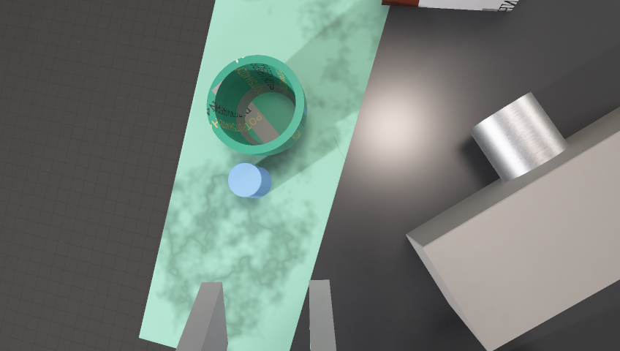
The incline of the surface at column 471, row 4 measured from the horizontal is 90 degrees.
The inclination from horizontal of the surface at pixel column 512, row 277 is 0 degrees.
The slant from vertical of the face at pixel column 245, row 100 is 16 degrees.
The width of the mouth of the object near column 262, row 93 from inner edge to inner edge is 4.7 cm.
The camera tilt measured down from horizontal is 81 degrees.
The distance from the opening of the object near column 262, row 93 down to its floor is 4.0 cm.
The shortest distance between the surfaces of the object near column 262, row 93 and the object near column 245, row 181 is 0.5 cm.
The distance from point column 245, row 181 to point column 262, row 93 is 6.3 cm.
